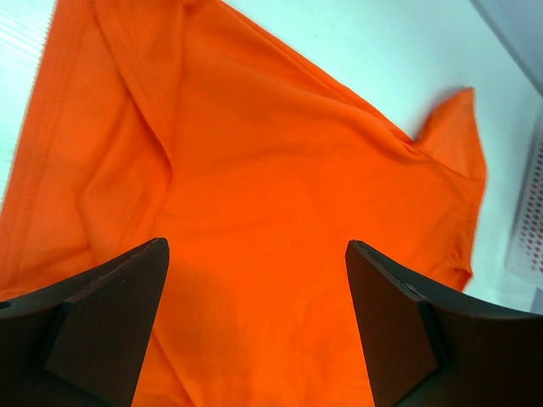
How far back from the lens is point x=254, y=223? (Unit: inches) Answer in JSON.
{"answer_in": 12.4}

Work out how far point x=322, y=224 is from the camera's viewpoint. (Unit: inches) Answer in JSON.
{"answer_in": 14.1}

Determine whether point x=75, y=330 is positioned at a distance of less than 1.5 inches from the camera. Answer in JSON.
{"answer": false}

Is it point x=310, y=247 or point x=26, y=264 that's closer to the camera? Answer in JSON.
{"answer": "point x=26, y=264"}

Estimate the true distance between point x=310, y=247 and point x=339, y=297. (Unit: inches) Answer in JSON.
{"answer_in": 3.1}

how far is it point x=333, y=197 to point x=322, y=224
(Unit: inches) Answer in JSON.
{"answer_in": 1.2}

